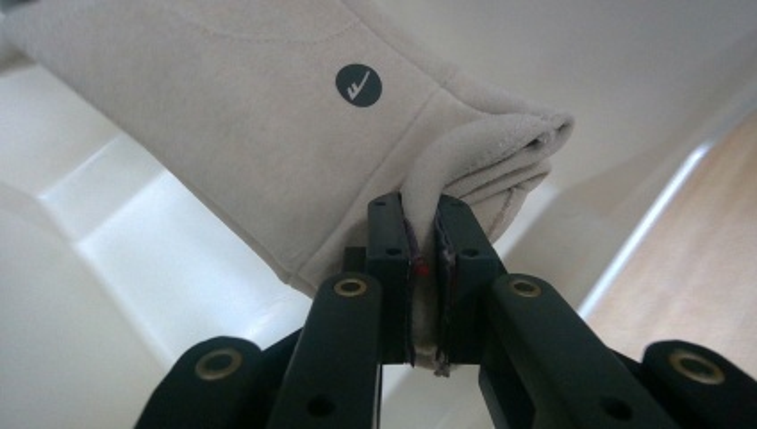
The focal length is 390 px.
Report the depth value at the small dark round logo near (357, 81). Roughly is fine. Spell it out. fourteen centimetres
